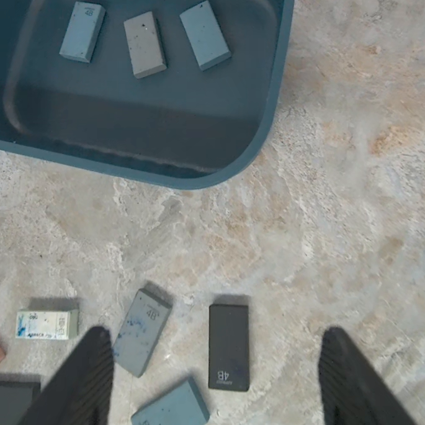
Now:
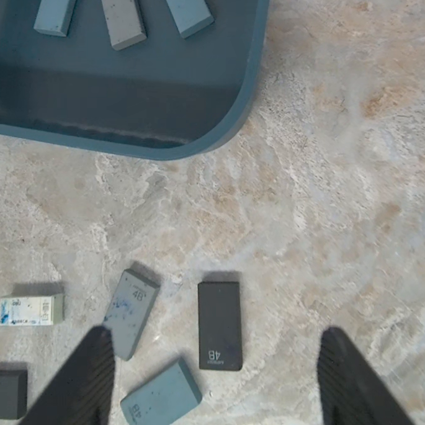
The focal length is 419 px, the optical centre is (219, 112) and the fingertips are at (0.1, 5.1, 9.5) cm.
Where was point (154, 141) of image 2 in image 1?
[172, 168]
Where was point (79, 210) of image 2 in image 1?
[96, 229]
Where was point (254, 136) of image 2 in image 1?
[266, 166]
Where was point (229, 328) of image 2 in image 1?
[237, 349]
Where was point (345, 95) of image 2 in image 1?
[353, 132]
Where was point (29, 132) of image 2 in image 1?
[52, 155]
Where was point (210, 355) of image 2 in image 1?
[218, 375]
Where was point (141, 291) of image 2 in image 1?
[154, 311]
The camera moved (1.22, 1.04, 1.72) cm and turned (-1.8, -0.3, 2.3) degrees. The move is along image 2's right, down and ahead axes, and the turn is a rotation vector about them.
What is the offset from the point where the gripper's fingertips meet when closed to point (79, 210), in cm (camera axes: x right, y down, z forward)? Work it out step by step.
Same point in image 1: (96, 229)
Lens distortion: small
Without the rotation = (96, 229) rotated by (1.8, 0.3, -2.3) degrees = (104, 220)
Parallax in x = 104 - 79 = 25 px
Pixels from centre = 104 - 219 = -115 px
Depth = (focal length · move right - pixels from centre · move ahead) / parallax = (419 · 1.22 - (-115) · 1.72) / 25 = (511.18 - (-197.8)) / 25 = 708.98 / 25 = 28.4 cm
Right of the camera ≈ -9.5 cm
Down from the camera ≈ 6.2 cm
From the fingertips = (right, down, depth) - fingertips = (-9.5, 6.2, 28.4) - (0.1, 5.1, 9.5) = (-9.6, 1.1, 18.9) cm
Between the fingers? no
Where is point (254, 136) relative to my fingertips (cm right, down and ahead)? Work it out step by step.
Same point in image 1: (266, 166)
Lens distortion: small
Without the rotation = (266, 166) rotated by (1.8, 0.3, -2.3) degrees = (270, 151)
Parallax in x = 270 - 254 = 16 px
Pixels from centre = 270 - 219 = 51 px
Depth = (focal length · move right - pixels from centre · move ahead) / parallax = (419 · 1.22 - 51 · 1.72) / 16 = (511.18 - 87.72) / 16 = 423.46 / 16 = 26.5 cm
Right of the camera = (x - centre x) · depth / focal length = (254 - 219) · 26.5 / 419 = 2.2 cm
Down from the camera = (y - centre y) · depth / focal length = (136 - 112) · 26.5 / 419 = 1.5 cm
From the fingertips = (right, down, depth) - fingertips = (2.2, 1.5, 26.5) - (0.1, 5.1, 9.5) = (2.1, -3.6, 17.0) cm
Between the fingers? no
